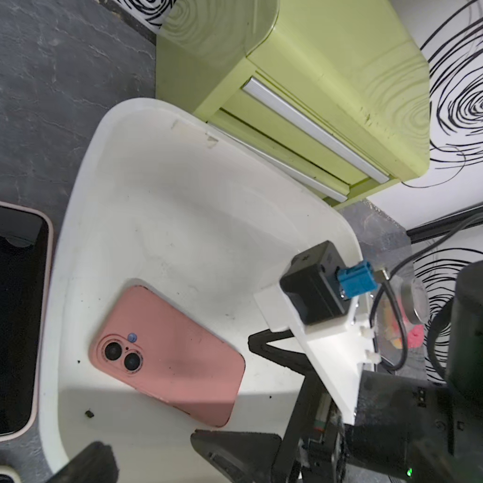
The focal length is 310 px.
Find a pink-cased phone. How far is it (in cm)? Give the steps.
Position in the image: (151, 347)
Edge pixels: (106, 319), (237, 392)
Apparent size = √((237 − 106)² + (392 − 319)²) = 150 px
Physical size ≈ 14.7 cm
Distance from the camera = focal length × physical size / apparent size = 310 × 14.7 / 150 = 30.4 cm
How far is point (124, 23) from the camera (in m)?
0.338
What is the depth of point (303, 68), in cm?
23.4
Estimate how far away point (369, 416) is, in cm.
19.0
